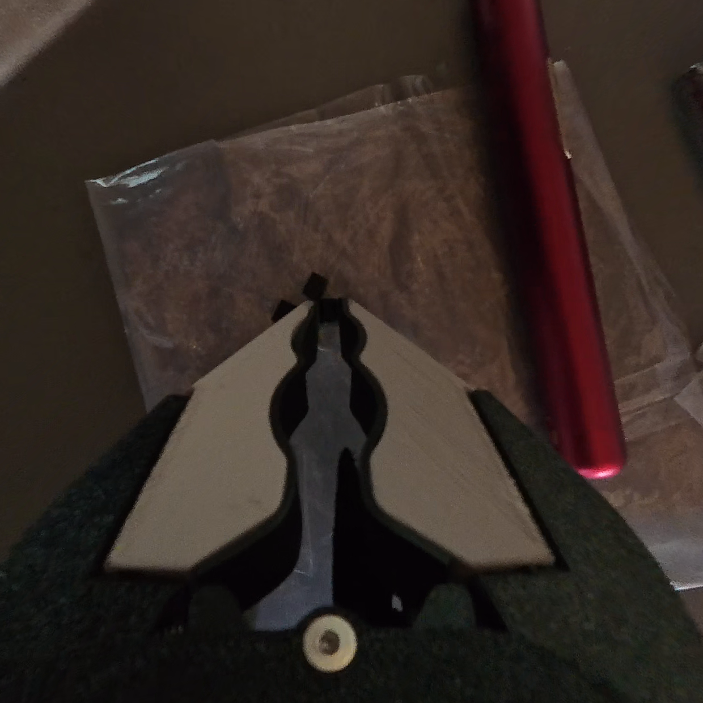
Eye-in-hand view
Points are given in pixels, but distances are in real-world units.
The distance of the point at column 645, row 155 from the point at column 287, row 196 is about 119 mm.
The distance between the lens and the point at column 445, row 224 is 154 mm.
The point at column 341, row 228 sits 154 mm from the camera.
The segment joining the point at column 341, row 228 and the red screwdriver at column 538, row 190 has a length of 62 mm.
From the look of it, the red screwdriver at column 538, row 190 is 140 mm from the camera.
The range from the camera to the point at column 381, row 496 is 73 mm.
